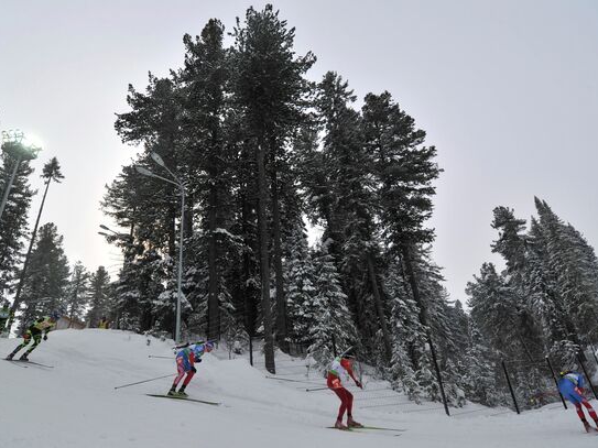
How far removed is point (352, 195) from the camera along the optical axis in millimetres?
21814

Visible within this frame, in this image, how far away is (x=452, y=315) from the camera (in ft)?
150

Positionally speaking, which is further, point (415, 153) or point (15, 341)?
point (415, 153)

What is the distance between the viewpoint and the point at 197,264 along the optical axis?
2252cm

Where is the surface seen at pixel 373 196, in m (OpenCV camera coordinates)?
(4.87, -1.81, 22.65)

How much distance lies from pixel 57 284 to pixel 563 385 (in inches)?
2100

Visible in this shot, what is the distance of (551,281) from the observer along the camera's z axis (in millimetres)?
31637

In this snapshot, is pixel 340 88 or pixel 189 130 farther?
pixel 340 88

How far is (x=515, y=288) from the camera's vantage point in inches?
1536

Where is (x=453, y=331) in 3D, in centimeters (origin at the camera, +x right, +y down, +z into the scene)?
(1898, 1333, 4315)

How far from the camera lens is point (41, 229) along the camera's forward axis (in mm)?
45576

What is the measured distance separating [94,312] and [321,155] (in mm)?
47649

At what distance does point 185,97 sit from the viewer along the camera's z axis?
19.8 meters

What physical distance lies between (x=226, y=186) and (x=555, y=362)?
33.3m

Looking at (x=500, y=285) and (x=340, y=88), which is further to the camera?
(x=500, y=285)

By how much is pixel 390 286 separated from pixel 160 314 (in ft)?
50.8

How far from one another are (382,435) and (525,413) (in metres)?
8.97

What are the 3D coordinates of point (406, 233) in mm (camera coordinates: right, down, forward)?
(6531, 597, 21111)

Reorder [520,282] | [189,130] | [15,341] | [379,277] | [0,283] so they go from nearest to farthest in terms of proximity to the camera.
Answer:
[15,341] → [189,130] → [379,277] → [0,283] → [520,282]

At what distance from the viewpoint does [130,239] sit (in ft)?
92.7

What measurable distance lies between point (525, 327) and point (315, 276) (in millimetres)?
27847

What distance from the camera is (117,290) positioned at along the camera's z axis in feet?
82.8

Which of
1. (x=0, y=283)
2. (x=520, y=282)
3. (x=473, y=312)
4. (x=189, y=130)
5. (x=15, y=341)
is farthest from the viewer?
(x=473, y=312)
